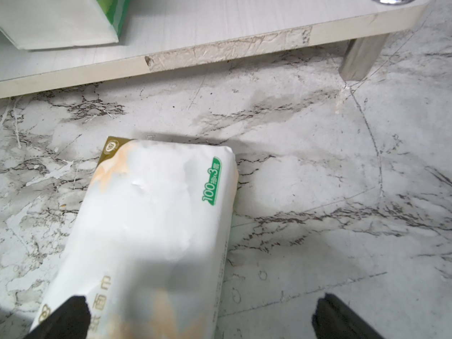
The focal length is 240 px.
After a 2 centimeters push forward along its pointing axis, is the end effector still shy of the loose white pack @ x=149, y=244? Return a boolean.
True
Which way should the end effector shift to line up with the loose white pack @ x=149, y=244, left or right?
left
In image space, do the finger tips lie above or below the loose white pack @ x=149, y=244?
Below
